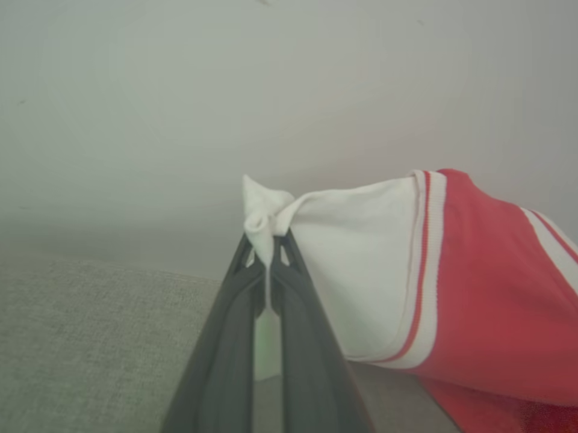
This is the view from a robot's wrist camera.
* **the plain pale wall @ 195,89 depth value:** 252 mm.
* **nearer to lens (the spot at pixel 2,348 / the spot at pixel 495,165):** The spot at pixel 2,348.
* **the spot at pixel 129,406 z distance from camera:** 136 mm.
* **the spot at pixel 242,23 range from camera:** 220 mm.
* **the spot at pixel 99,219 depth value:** 320 mm.
